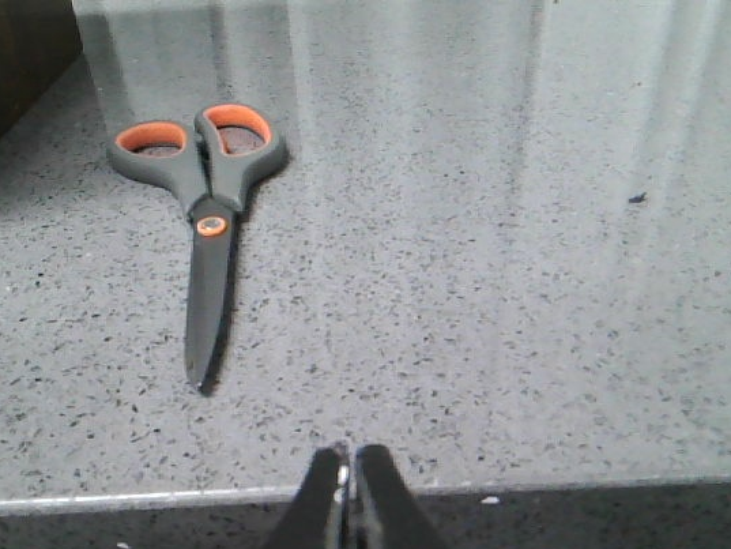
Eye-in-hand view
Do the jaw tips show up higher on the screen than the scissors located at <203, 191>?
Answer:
no
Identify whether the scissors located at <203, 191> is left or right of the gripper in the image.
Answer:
left
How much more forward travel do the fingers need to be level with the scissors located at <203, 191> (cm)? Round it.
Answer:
17
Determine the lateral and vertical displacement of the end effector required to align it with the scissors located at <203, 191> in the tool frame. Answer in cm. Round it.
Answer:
6 to the left; 2 up
